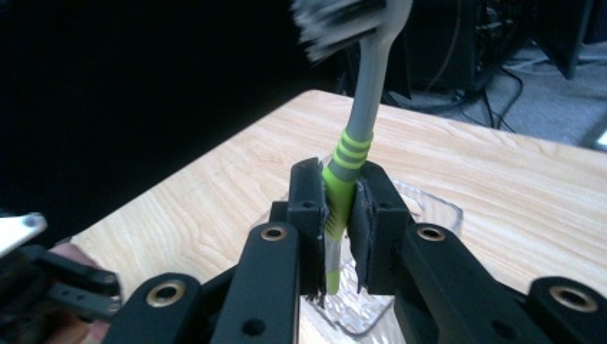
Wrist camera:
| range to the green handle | 92 millimetres |
